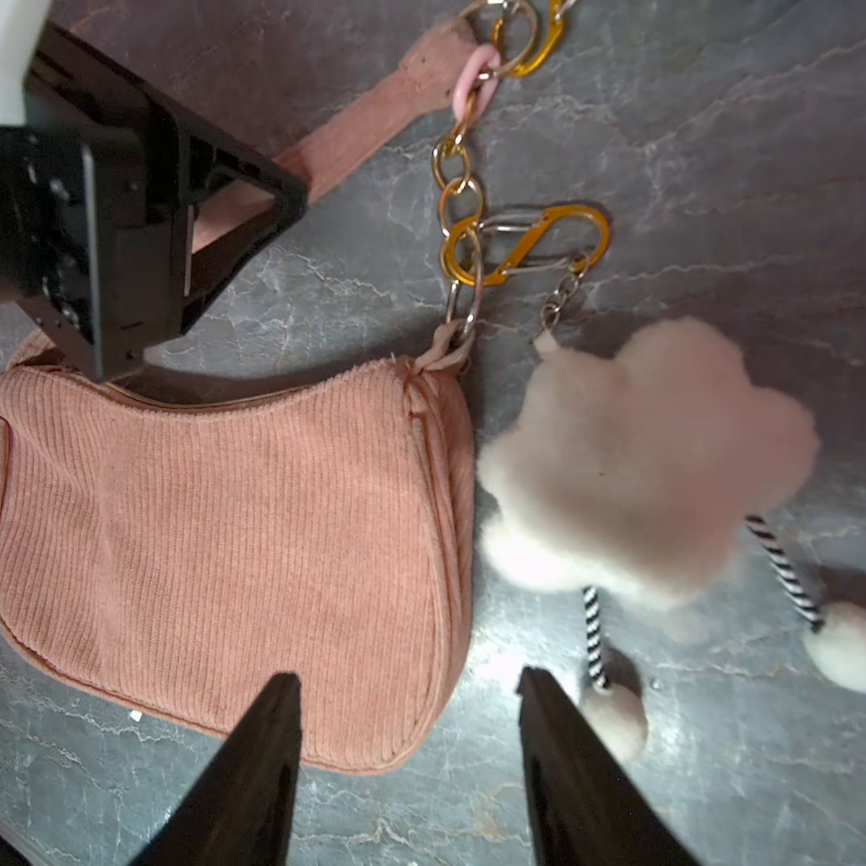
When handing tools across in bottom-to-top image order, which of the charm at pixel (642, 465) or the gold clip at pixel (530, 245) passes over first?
the charm
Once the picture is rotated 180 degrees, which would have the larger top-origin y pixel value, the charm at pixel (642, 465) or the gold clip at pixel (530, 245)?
the gold clip
